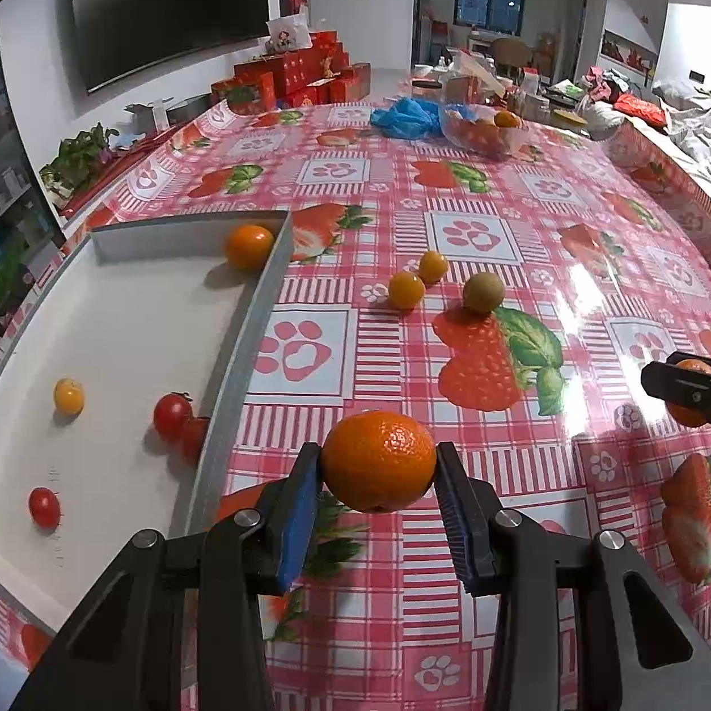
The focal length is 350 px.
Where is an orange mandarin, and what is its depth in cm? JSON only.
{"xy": [379, 460], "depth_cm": 10.0}
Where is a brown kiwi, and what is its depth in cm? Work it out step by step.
Location: (483, 293)
Edge pixels: (480, 315), (487, 271)
Apparent span = sqrt((487 - 480)**2 + (315 - 271)**2) = 45 px
True span ~ 2.8 cm
Depth = focal length * true span / apparent span = 350 * 2.8 / 45 = 21.8 cm
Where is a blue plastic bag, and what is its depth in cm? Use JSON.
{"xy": [406, 116], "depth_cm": 40.1}
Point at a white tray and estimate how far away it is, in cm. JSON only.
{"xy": [109, 326], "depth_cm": 20.7}
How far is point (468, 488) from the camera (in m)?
0.088
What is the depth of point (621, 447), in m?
0.166
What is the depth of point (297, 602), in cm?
12.5
